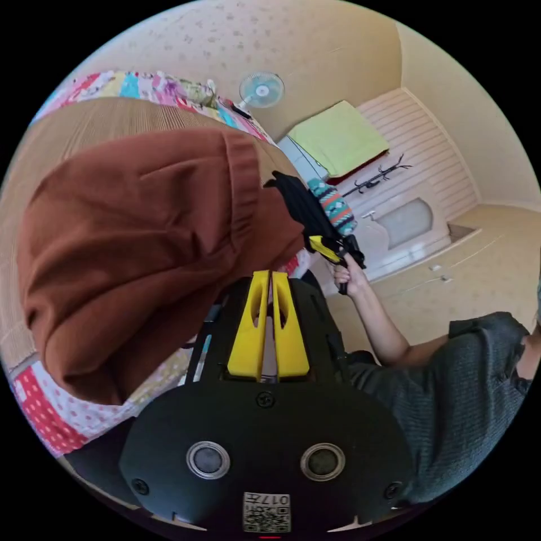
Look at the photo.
### What's the distance from my viewpoint to the surface at x=350, y=217 in centimetres?
Around 82.2 centimeters.

### depth from camera for the surface at x=307, y=217
I need it in centimetres.
Around 75.8 centimeters.

### If you stretched a string from the surface at x=307, y=217 straight to the surface at x=350, y=217, how long would it be in centimetres?
Around 29.2 centimeters.

